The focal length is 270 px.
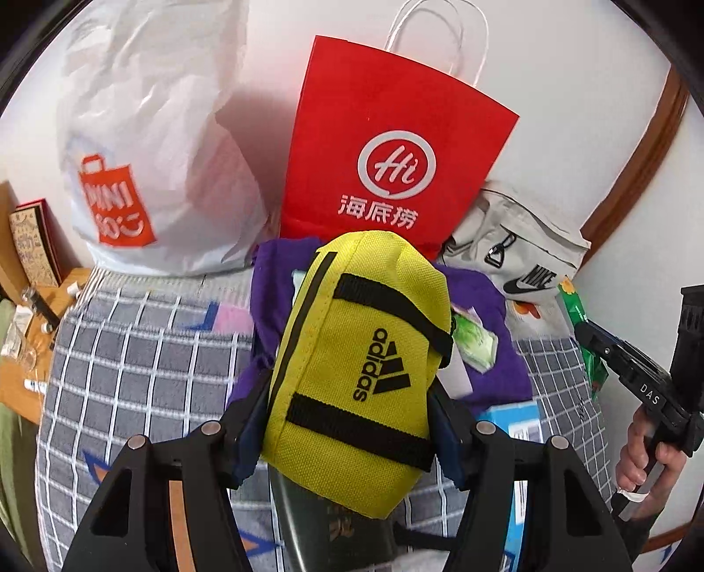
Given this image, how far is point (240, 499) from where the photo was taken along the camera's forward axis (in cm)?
17.5

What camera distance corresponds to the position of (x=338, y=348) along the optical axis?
0.299ft

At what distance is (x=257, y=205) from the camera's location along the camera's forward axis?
28.8 cm

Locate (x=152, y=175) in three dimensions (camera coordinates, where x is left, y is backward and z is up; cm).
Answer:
(14.8, -14.7, 9.9)

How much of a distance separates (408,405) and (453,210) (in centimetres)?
29.2

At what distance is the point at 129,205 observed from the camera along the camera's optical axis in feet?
0.526

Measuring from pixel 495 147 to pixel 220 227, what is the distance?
0.311 meters

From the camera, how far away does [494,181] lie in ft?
1.051

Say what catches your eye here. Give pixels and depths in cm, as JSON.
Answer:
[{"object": "checked bed cover", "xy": [141, 348], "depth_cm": 22.2}, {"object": "white Miniso bag", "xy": [154, 145], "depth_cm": 13.2}, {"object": "blue box", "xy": [519, 423], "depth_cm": 23.1}, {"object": "small green tissue pack", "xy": [475, 343], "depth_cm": 31.8}, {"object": "red paper bag", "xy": [387, 150], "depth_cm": 24.2}, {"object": "packet", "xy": [574, 304], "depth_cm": 17.6}]

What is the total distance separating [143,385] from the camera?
20.4 cm

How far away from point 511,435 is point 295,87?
0.475m

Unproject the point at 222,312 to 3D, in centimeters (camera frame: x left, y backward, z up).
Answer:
(13.8, -27.7, -0.7)

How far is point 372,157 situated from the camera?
0.250m

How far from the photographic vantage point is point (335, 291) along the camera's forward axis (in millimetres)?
95

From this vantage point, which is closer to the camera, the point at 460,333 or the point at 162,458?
the point at 162,458

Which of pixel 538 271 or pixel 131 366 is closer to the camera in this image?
pixel 131 366

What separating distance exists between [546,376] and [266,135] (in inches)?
22.82

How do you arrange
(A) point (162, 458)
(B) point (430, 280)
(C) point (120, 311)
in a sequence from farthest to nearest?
(C) point (120, 311) → (B) point (430, 280) → (A) point (162, 458)
